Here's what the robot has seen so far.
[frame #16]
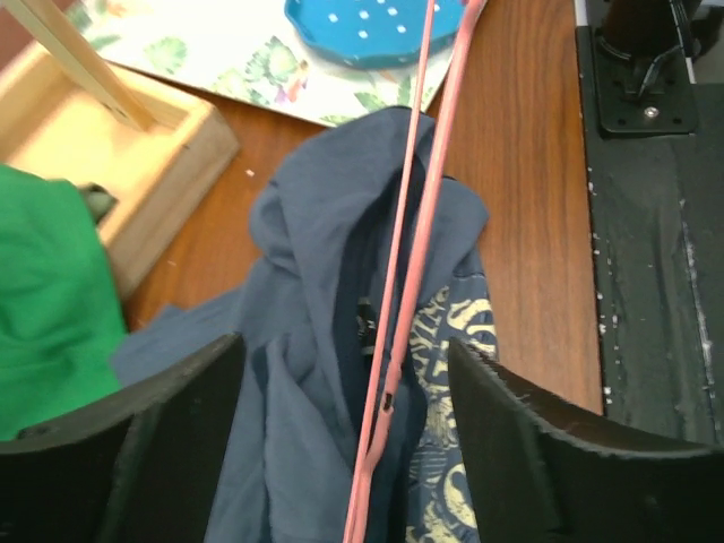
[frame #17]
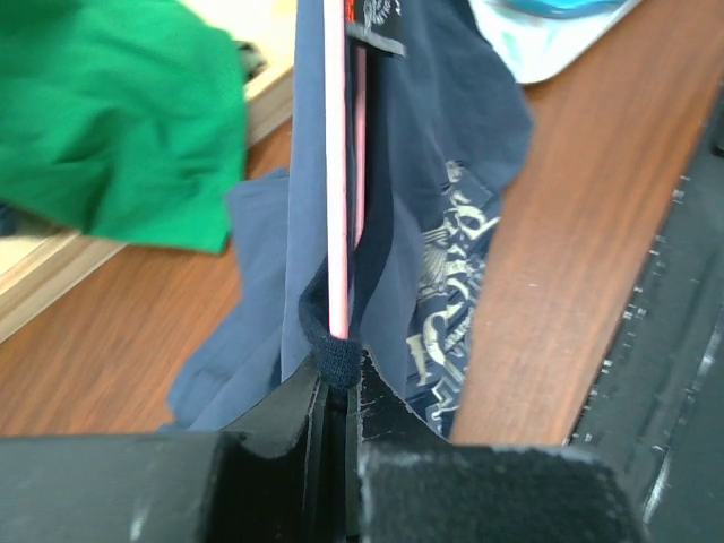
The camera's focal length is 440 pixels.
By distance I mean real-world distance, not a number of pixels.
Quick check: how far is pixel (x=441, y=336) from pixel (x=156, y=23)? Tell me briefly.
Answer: Around 14.9 inches, point to point.
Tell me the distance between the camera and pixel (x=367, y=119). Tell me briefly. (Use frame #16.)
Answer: About 12.7 inches from the camera.
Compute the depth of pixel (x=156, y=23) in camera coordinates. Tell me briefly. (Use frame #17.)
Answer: 15.7 inches.
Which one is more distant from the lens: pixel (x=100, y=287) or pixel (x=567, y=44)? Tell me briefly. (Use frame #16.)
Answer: That would be pixel (x=567, y=44).
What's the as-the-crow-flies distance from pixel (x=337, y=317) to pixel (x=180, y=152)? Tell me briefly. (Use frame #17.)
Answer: Straight line: 13.1 inches.
